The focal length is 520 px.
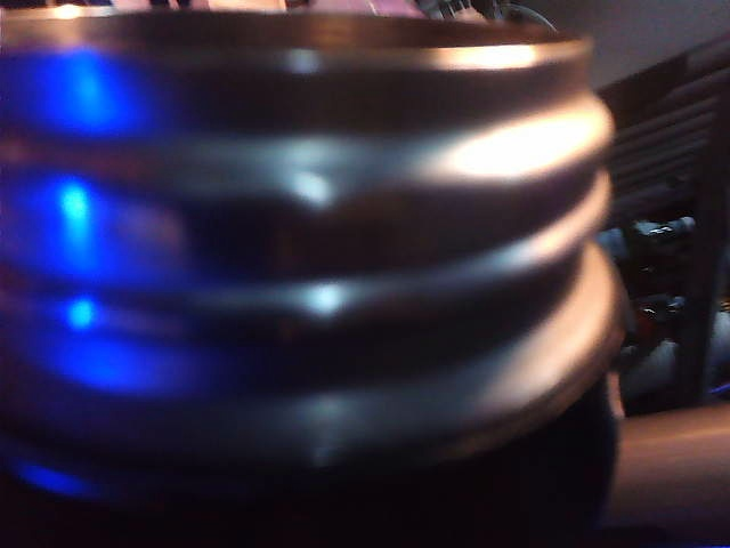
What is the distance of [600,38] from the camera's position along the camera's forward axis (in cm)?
79.5

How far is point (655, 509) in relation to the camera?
0.279 meters

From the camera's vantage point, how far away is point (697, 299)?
21.36 inches

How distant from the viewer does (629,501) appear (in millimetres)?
285

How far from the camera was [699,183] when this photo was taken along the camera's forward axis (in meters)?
0.537

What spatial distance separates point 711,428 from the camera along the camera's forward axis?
0.904 feet

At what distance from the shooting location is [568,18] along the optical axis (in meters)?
0.806

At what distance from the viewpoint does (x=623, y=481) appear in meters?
0.288
